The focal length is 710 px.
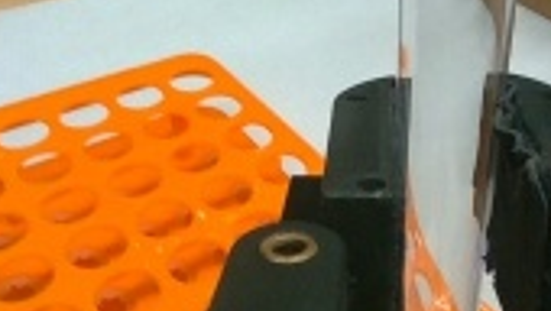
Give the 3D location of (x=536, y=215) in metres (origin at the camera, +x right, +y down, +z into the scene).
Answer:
(0.029, 0.007, 0.074)

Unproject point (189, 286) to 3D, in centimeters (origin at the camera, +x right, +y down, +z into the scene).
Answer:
(-2.4, 3.8, 21.5)

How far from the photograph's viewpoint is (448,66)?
72 mm

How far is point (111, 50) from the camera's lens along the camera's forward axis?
407mm

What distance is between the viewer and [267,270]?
0.07 m

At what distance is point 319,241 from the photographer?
7.3cm

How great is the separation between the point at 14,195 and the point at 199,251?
6.5 cm

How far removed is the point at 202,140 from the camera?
0.880 ft

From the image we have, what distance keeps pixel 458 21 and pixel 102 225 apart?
0.18 m

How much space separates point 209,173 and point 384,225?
0.18 m

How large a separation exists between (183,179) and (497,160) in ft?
0.59

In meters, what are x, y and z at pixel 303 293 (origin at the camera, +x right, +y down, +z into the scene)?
(0.003, 0.013, 0.066)

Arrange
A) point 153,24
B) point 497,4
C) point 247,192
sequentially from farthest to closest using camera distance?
point 153,24, point 247,192, point 497,4

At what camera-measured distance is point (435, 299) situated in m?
0.09

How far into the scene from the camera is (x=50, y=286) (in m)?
0.22

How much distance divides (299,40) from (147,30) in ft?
0.29

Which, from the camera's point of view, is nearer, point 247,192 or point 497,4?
point 497,4

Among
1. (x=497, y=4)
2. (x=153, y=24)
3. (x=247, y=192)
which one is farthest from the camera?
(x=153, y=24)

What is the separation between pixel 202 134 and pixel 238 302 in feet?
0.68

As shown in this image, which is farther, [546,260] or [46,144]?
[46,144]

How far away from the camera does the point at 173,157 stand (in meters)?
0.26

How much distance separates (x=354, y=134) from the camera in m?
0.09
